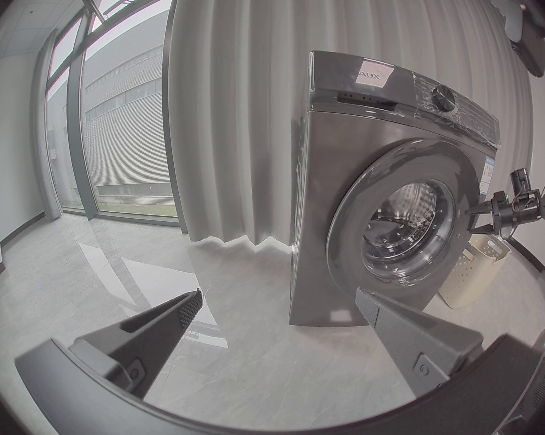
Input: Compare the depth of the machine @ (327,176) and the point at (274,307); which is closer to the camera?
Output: The machine @ (327,176).
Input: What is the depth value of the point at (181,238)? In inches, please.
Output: Roughly 44 in.
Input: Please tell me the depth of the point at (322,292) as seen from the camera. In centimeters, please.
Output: Roughly 46 cm.
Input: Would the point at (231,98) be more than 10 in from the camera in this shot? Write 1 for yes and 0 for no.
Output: 1
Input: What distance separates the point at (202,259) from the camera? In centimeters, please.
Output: Roughly 94 cm.
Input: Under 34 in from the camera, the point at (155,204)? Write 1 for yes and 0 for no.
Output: 0
